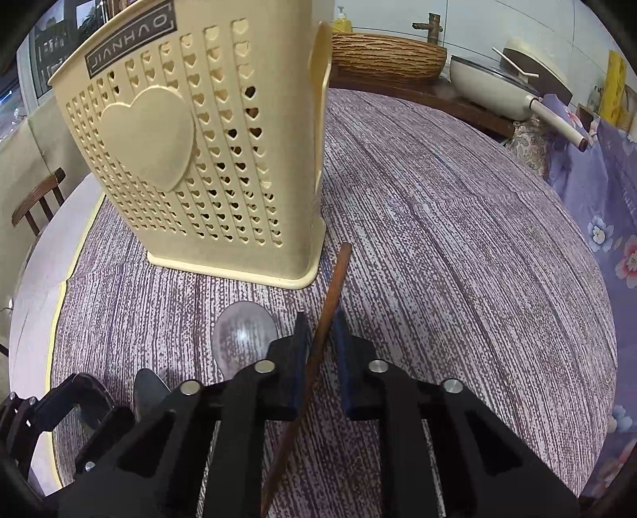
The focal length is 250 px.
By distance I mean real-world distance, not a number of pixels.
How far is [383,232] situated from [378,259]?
2.4 cm

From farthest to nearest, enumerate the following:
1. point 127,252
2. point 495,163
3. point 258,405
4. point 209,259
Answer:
point 495,163 → point 127,252 → point 209,259 → point 258,405

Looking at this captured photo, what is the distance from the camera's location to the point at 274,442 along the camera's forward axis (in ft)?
0.29

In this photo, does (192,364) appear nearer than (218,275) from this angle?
Yes

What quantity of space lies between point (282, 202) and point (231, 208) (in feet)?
0.08

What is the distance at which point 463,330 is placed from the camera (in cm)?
12.3

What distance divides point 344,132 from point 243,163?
238 mm

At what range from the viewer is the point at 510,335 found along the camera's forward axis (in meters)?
0.12

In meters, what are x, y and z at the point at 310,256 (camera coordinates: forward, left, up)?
(0.142, 0.005, 0.000)

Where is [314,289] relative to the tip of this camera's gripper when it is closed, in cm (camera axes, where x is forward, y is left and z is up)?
(1.3, 0.4, 1.8)

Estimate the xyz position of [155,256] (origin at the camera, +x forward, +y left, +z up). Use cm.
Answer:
(15.1, 12.0, 0.1)

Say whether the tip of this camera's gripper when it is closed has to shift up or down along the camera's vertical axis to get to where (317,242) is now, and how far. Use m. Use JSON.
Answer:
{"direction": "up", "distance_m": 0.046}

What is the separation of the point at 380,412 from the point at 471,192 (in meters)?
0.23

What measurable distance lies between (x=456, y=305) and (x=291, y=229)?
109mm

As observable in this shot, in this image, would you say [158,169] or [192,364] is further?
[192,364]

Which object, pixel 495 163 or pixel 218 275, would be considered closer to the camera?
pixel 218 275

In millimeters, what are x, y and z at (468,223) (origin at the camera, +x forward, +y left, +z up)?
(178, -126, 29)

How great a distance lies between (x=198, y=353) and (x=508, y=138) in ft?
2.45

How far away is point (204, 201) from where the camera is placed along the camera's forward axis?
99 mm

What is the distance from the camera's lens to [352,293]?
0.14m

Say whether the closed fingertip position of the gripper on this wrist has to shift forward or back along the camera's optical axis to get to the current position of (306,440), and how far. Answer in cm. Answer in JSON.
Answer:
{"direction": "back", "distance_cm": 3.8}

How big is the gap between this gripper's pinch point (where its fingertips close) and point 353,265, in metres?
0.04

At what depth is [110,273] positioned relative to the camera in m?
0.15

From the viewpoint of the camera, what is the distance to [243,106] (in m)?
0.06

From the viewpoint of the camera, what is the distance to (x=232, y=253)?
0.425 ft

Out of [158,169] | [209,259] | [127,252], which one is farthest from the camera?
[127,252]

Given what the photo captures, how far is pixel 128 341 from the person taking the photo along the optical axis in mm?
116
